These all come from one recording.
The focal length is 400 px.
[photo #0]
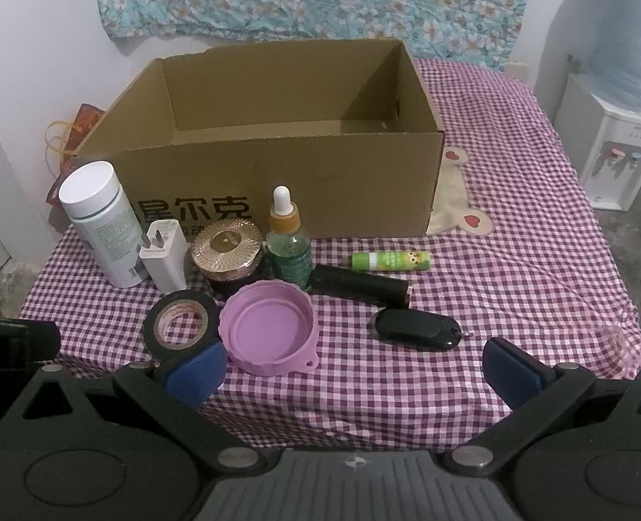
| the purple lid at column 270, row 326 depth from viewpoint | 30.4cm. |
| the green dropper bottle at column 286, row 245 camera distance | 28.8cm. |
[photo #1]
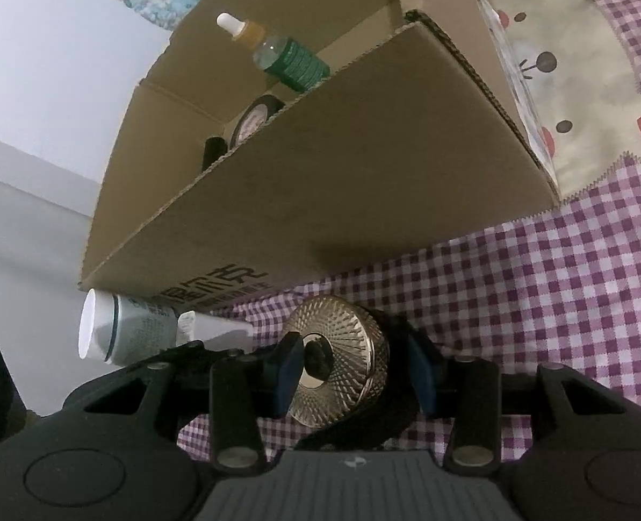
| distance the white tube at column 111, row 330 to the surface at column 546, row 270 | 25.4cm. |
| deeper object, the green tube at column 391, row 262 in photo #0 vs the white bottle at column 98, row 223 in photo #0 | The green tube. |
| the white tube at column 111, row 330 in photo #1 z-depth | 24.0cm. |
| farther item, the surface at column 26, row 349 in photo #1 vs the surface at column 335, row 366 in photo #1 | The surface at column 26, row 349 in photo #1. |
